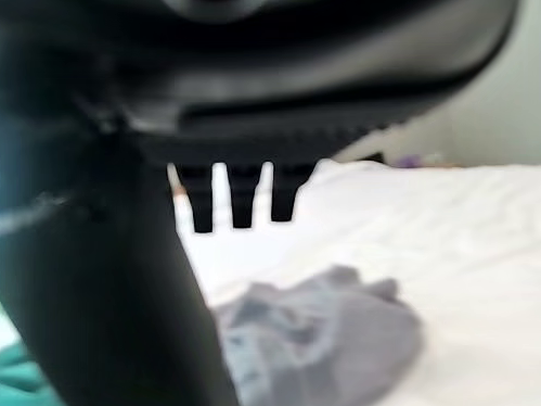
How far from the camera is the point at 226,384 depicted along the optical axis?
8.8 cm

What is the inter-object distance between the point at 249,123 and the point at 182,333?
50mm

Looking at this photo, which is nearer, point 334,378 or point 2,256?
point 2,256

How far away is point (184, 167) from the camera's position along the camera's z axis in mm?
100

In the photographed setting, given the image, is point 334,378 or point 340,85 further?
point 334,378

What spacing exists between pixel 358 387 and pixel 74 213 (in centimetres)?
20.0

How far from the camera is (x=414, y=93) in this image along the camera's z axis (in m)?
0.061

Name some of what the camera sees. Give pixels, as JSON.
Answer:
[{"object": "crumpled grey garment", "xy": [330, 344]}, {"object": "white bed", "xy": [482, 289]}]

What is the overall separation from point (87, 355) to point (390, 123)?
0.080 metres

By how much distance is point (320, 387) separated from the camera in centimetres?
19.3

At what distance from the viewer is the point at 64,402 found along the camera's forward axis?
0.071 metres

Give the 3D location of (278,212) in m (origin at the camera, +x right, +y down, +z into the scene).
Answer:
(0.003, 0.004, 0.136)

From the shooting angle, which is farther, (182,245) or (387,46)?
(182,245)

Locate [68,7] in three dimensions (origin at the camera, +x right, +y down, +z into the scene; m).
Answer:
(-0.027, -0.026, 0.045)

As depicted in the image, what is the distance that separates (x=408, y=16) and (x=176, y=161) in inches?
1.93

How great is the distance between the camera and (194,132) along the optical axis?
0.063 m

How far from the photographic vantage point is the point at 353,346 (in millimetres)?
210

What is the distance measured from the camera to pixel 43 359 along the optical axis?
0.065 m
